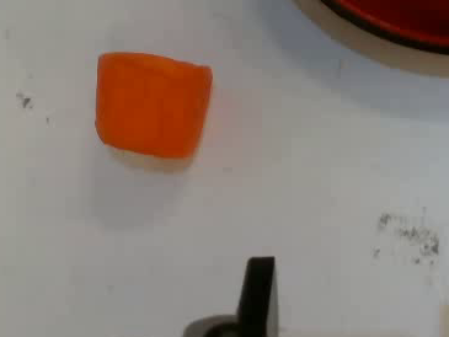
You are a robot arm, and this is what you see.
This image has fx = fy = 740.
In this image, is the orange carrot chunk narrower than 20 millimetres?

Nope

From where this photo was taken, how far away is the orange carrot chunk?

Estimated at 375 millimetres.

